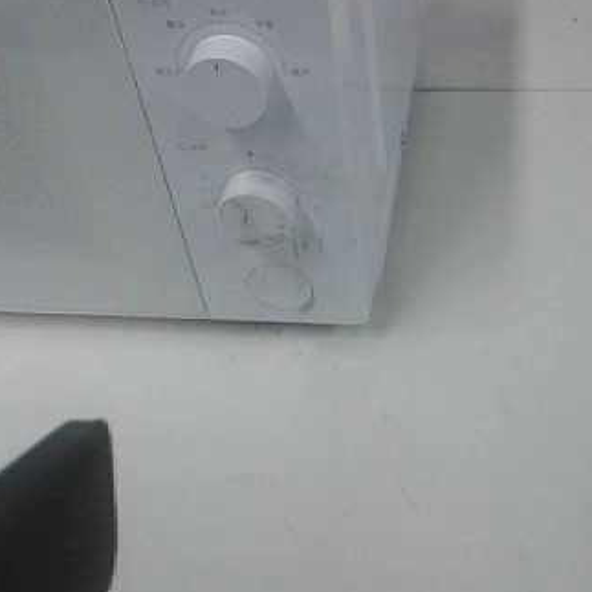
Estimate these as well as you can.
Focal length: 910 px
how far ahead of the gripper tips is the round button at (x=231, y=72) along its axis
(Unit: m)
Around 0.275m to go.
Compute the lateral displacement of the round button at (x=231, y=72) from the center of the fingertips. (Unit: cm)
Roughly 5.2cm left.
